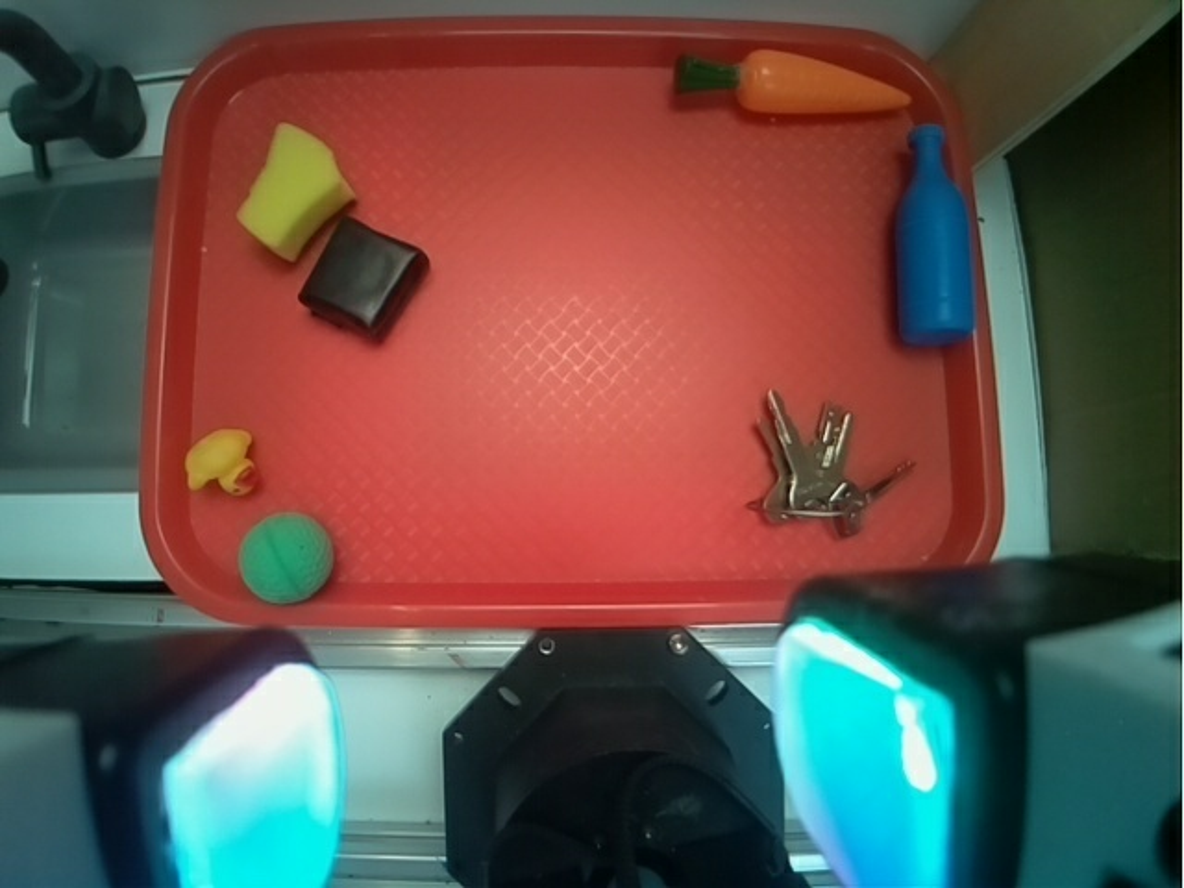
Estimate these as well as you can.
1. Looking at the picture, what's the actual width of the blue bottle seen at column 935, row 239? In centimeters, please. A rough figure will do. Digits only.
3
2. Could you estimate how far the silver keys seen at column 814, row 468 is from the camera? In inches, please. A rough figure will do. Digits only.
12
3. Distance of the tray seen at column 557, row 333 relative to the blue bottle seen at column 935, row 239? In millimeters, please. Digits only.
185
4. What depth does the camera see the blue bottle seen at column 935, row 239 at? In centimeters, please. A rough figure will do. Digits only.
28
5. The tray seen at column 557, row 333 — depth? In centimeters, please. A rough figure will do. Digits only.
30
